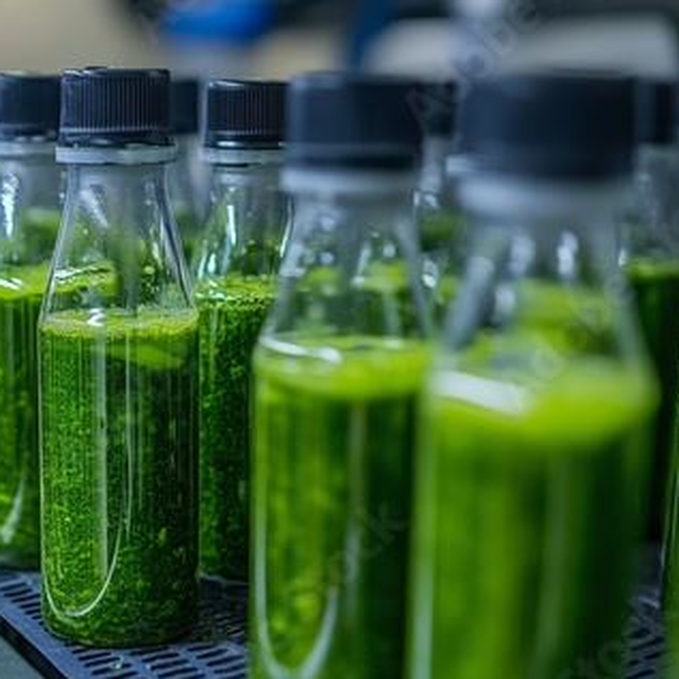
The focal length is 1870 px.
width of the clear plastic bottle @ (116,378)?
4.9 centimeters
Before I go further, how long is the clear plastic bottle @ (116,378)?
17.7 centimeters
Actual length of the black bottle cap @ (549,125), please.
3.9 centimeters
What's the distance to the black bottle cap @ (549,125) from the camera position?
42.7 centimeters
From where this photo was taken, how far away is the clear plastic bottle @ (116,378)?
57.0 centimeters
